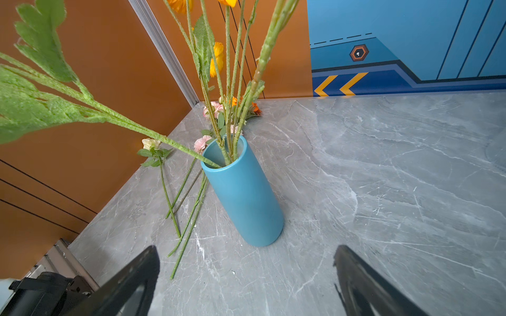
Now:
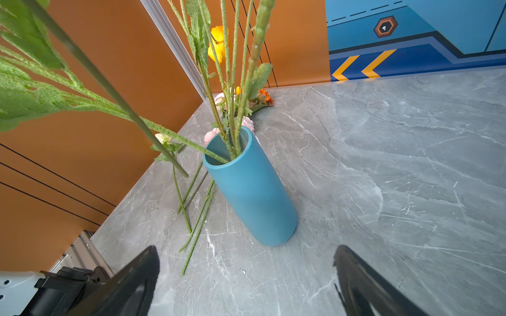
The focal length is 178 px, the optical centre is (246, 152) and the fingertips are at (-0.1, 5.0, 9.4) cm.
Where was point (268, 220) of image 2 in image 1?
[259, 221]
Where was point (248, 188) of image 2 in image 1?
[242, 192]
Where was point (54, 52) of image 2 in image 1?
[66, 65]
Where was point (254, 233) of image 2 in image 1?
[244, 236]
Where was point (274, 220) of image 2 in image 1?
[263, 222]
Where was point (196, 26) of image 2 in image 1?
[201, 46]
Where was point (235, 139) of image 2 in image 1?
[232, 145]
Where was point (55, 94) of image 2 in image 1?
[68, 105]
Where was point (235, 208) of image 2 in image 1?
[228, 210]
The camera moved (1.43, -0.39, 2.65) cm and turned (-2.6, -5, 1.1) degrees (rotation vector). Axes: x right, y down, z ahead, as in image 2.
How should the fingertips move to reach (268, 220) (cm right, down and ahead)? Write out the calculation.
In image 1: (259, 221)
Lens distortion: small
Without the rotation = (259, 221) rotated by (2.6, 5, -1.1) degrees = (276, 212)
Disparity in x = 276 - 268 = 8 px, too small to triangulate
Depth by eye ≈ 27.3 cm
Right of the camera ≈ 3.4 cm
Down from the camera ≈ 9.7 cm
From the fingertips = (right, down, depth) - fingertips = (3.4, 9.7, 27.3) - (-0.1, 5.0, 9.4) = (3.5, 4.7, 17.9) cm
Is that point where the fingertips would close? no
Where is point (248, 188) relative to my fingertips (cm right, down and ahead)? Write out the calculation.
In image 1: (242, 192)
Lens distortion: small
Without the rotation = (242, 192) rotated by (2.6, 5, -1.1) degrees = (258, 184)
Disparity in x = 258 - 248 = 10 px
Pixels from centre = 258 - 246 = 12 px
Depth = (focal length * move right - pixels from centre * move ahead) / disparity = (178 * 1.43 - 12 * 2.65) / 10 = (254.54 - 31.8) / 10 = 222.74 / 10 = 22.3 cm
Right of the camera ≈ 0.2 cm
Down from the camera ≈ 4.3 cm
From the fingertips = (right, down, depth) - fingertips = (0.2, 4.3, 22.3) - (-0.1, 5.0, 9.4) = (0.3, -0.7, 12.9) cm
Is that point where the fingertips would close? no
